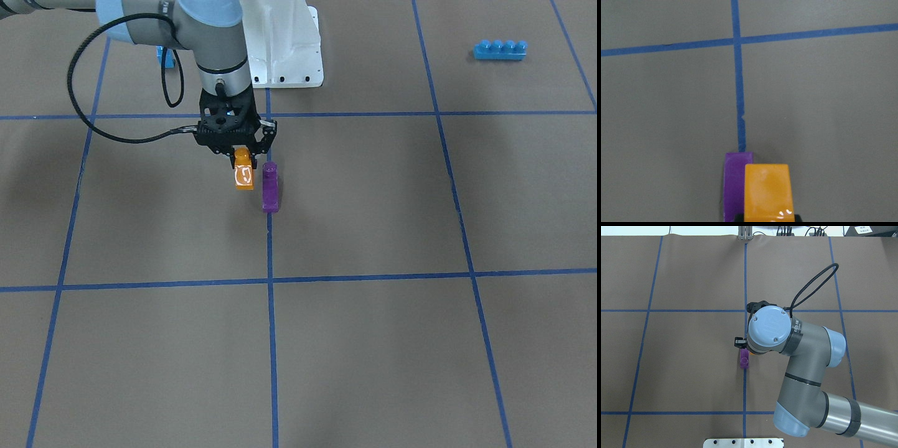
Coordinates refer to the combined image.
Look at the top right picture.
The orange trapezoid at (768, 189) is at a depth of 15.1 cm.
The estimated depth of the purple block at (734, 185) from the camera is 21.8 cm.
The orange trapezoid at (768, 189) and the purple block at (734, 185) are 7.6 cm apart.
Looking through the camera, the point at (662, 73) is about 28.5 cm away.
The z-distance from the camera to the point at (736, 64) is 27.9 cm.
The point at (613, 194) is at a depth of 26.4 cm.
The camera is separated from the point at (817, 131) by 25.7 cm.
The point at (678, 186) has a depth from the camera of 26.0 cm.
